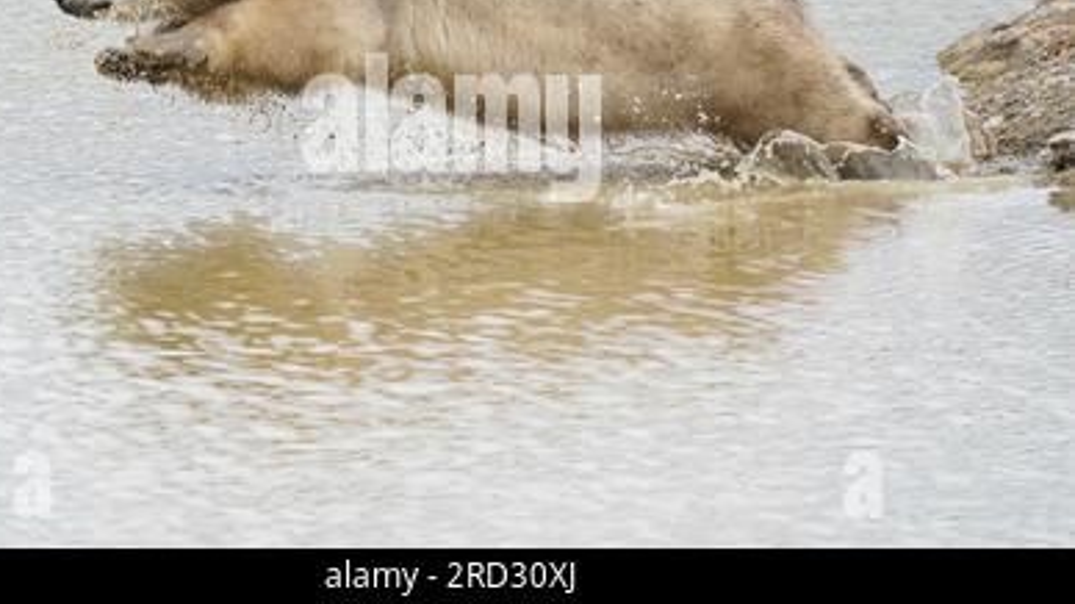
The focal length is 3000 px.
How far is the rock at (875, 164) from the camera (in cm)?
1040.6
